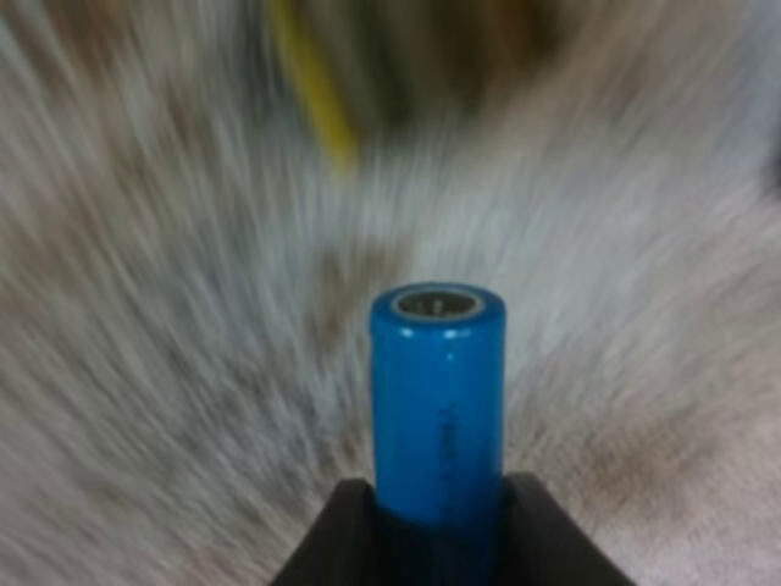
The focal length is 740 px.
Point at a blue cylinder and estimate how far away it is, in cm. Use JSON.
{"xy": [437, 332], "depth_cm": 7.3}
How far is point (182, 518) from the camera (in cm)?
14.5
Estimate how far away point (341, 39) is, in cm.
8.8
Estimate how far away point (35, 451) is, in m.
0.138
